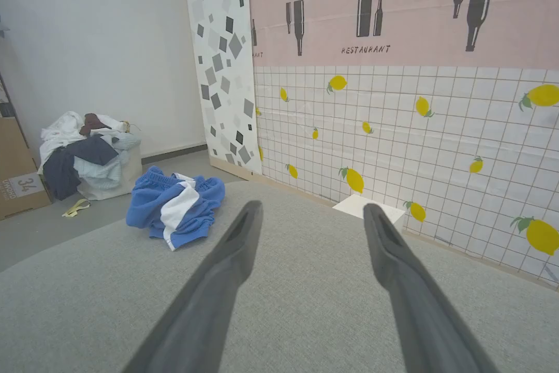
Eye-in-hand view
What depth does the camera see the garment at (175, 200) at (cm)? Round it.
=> 38 centimeters
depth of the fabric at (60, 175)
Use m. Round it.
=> 1.22 meters
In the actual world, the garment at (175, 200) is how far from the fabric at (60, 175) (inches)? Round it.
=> 52 inches
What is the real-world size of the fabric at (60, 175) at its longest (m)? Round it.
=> 0.24 meters
